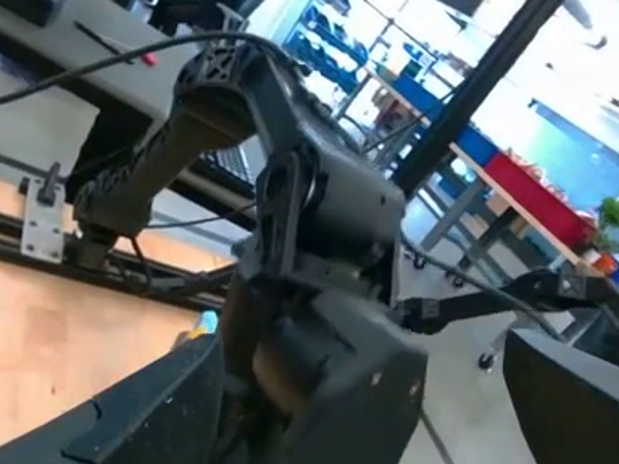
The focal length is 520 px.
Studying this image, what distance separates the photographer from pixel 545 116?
16.694ft

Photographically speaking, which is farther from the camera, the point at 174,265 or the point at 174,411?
the point at 174,265

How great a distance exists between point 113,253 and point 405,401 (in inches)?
24.74

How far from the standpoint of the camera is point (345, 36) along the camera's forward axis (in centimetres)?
511.1

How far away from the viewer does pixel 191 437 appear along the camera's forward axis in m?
0.086

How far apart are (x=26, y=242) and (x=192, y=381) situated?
0.680 meters

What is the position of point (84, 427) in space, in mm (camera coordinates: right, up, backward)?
(-29, -25, -65)

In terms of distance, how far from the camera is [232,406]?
28.3 centimetres

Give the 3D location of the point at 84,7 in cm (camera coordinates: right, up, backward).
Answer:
(-50.1, 50.0, -118.2)

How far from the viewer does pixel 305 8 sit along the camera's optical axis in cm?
508.7

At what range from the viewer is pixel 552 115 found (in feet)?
16.657

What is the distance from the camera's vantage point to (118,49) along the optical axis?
109.4 centimetres

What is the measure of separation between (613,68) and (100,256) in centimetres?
546.5

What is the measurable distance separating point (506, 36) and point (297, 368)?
65.3cm

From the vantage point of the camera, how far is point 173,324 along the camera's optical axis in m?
0.749

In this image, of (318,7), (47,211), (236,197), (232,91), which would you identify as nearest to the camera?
(232,91)

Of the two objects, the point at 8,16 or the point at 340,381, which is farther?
the point at 8,16

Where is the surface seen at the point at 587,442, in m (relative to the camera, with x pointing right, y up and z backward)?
(0.043, -0.032, -0.078)

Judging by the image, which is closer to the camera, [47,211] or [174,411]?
[174,411]

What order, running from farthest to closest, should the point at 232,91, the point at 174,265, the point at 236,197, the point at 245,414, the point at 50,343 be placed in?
the point at 236,197, the point at 174,265, the point at 50,343, the point at 232,91, the point at 245,414

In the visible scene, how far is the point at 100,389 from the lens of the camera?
0.587 meters

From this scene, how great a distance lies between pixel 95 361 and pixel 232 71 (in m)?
0.393

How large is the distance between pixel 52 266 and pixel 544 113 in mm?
5274
